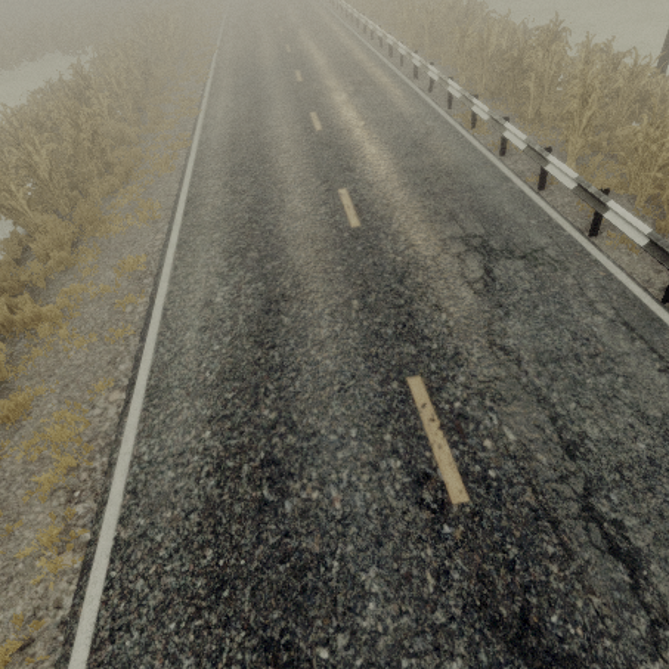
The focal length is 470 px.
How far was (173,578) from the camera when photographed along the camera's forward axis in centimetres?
446

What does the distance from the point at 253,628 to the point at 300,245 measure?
20.7 feet

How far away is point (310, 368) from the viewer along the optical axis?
629 cm

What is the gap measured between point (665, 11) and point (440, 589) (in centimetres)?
3284

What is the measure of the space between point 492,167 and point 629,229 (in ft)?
14.2

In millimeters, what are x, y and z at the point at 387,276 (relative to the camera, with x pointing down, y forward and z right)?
(-923, 7650, 867)

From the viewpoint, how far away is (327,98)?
1586 cm

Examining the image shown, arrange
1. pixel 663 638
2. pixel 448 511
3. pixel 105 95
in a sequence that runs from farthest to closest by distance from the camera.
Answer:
pixel 105 95
pixel 448 511
pixel 663 638

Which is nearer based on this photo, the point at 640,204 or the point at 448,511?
the point at 448,511

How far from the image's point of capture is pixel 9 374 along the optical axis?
23.6ft

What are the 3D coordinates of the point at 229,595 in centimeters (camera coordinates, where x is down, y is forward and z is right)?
(237, 424, -95)

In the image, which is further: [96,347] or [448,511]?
[96,347]

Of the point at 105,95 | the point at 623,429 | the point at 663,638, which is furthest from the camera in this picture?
the point at 105,95

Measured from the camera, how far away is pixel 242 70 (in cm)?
2074

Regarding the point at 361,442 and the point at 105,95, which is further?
the point at 105,95

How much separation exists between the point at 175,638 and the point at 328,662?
1.37 m

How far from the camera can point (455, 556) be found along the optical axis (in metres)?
4.20

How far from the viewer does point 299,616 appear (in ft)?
13.2

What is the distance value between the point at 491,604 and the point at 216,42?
31.5 m

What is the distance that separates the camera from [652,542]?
161 inches

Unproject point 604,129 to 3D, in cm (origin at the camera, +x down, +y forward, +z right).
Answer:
(-496, 1142, 655)

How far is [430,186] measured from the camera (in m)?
10.0
